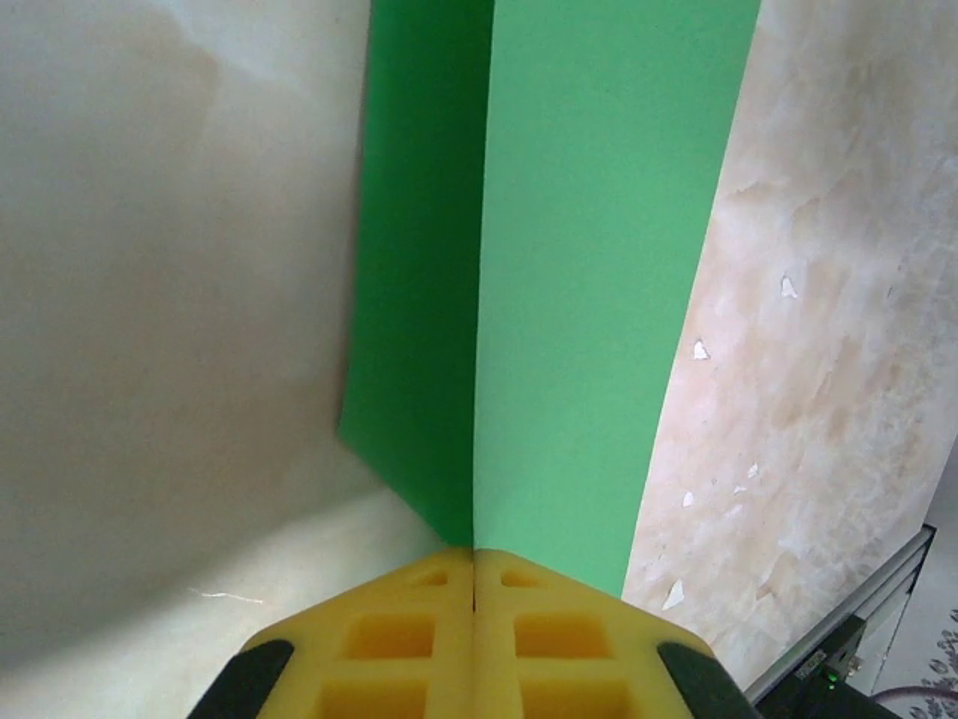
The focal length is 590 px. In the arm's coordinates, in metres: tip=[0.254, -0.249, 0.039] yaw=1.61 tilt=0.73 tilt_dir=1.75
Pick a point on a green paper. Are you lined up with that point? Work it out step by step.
Green paper: at (407, 411)
Where the gripper would land if it went straight down: (383, 508)
Offset right in the picture ≈ -0.002 m
Offset up in the picture ≈ 0.026 m
Picture right, in the arm's axes = (cos(yaw), sin(yaw)) = (cos(1.61), sin(1.61)) = (-0.039, 0.999)
Picture up, in the arm's axes = (-sin(yaw), cos(yaw)) = (-0.999, -0.039)
Move = offset right × picture right + offset up × picture up = -0.002 × (-0.039, 0.999) + 0.026 × (-0.999, -0.039) = (-0.026, -0.003) m
New position = tip + move = (0.254, -0.249) + (-0.026, -0.003) = (0.228, -0.252) m
Distance to move = √((-0.026)² + (-0.003)²) = 0.026 m
Lined up (within 0.02 m)? 0.026 ≥ 0.02, so no
